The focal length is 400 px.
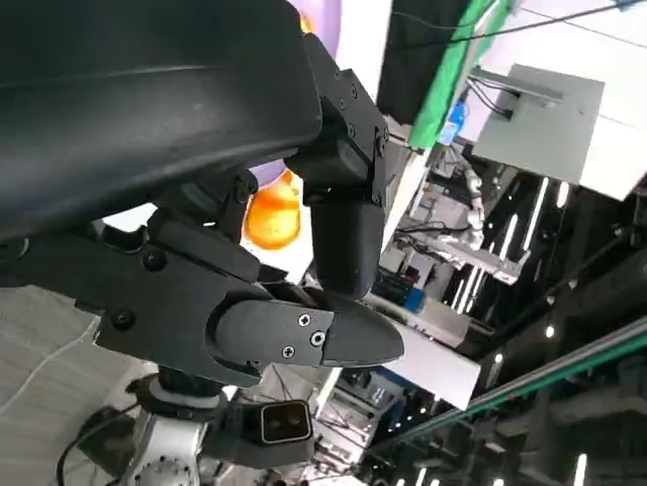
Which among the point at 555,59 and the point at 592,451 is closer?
the point at 555,59

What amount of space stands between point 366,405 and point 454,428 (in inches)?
42.78

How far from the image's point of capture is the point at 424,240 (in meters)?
2.738

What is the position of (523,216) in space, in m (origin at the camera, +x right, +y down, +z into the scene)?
(2.127, -0.312, 4.343)

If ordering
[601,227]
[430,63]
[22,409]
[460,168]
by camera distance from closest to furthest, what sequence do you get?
[430,63]
[22,409]
[460,168]
[601,227]

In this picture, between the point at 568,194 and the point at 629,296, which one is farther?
the point at 568,194

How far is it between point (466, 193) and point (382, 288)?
5.848ft

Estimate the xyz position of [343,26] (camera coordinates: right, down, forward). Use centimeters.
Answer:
(1.7, -26.2, 47.5)

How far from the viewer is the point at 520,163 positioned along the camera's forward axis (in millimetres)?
1215

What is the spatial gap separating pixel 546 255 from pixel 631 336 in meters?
1.796

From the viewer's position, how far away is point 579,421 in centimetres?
289.6

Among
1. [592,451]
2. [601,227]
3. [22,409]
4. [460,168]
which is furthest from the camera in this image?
[601,227]

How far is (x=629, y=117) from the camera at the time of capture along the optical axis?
1744 millimetres

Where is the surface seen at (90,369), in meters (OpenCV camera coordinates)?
(-0.836, 0.438, 1.382)

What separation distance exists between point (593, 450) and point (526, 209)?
245.8cm

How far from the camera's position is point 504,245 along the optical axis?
4.341 metres

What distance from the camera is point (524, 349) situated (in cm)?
385.2

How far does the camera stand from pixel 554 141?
123.3 cm

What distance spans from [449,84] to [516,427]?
3535 mm

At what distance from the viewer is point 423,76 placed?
86.8 centimetres

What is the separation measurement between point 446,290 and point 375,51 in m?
4.456

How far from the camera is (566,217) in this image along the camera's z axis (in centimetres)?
415.7

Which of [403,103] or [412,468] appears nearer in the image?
[403,103]
